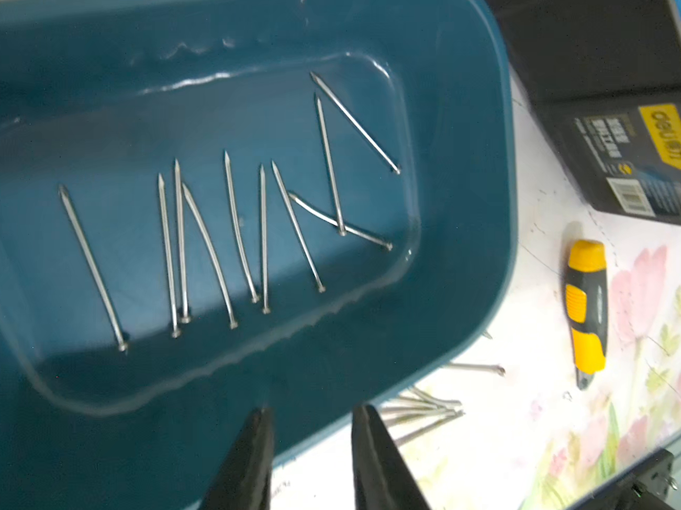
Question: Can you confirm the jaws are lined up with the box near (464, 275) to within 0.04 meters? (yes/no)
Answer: No

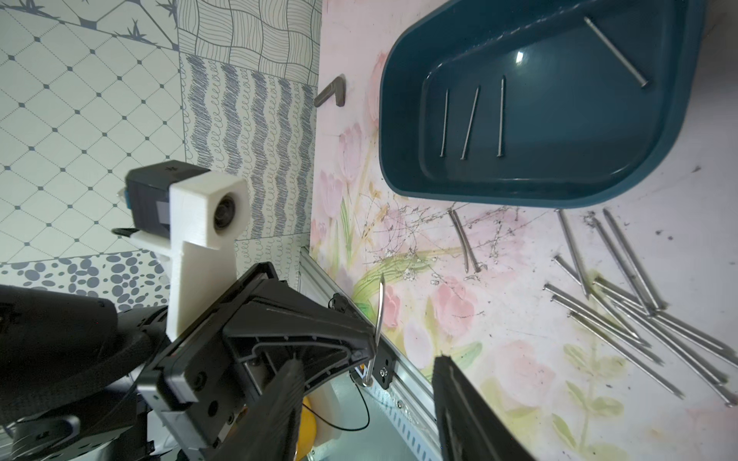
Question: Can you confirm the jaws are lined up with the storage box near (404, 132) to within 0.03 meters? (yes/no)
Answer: No

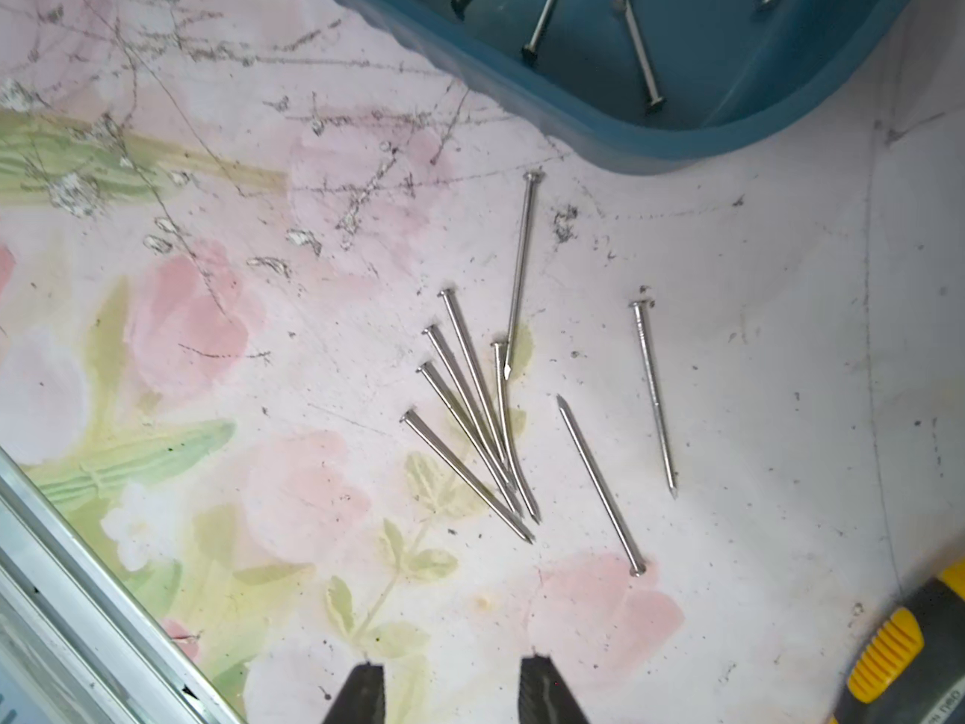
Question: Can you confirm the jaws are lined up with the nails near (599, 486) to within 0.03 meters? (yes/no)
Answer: No

